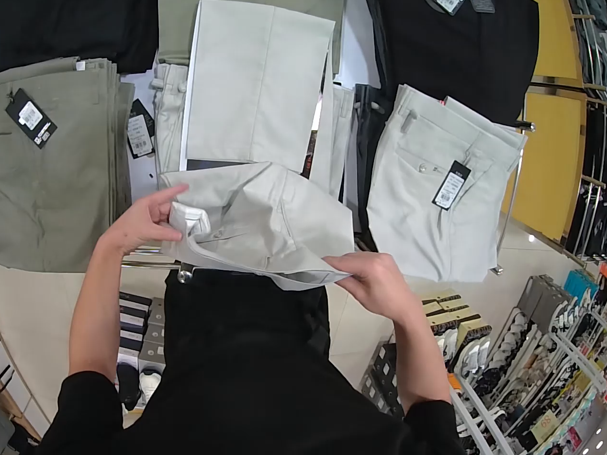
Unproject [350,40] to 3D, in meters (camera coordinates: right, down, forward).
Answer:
(0.116, -0.376, 0.508)

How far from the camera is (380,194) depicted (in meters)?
0.55

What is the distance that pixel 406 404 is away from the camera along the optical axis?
0.38 metres

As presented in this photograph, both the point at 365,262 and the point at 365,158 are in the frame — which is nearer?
the point at 365,262

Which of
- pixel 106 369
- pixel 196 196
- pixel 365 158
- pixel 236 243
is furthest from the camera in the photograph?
pixel 365 158

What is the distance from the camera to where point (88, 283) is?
1.047 feet

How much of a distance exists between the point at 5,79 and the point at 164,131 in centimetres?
31.1

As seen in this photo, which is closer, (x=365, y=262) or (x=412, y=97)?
(x=365, y=262)

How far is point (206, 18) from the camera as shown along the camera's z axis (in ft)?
1.23

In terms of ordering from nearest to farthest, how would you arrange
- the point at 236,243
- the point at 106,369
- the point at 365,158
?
the point at 106,369 < the point at 236,243 < the point at 365,158

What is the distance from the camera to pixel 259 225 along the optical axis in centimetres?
43.0

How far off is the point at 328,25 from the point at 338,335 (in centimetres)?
159.6

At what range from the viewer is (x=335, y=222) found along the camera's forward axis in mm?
509

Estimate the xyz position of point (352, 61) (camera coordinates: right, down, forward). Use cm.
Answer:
(11.6, -33.4, 52.8)

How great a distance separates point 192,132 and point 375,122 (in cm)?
35.8

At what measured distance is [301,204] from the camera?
498mm

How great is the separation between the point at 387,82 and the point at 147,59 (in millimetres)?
453

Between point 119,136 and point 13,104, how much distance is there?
200 mm

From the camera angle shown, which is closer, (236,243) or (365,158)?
(236,243)

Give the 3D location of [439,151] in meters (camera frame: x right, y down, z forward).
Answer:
(0.267, -0.142, 0.508)

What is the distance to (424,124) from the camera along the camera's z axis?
1.529 feet

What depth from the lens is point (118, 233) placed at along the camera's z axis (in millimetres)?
351

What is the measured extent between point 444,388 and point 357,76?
0.57 m
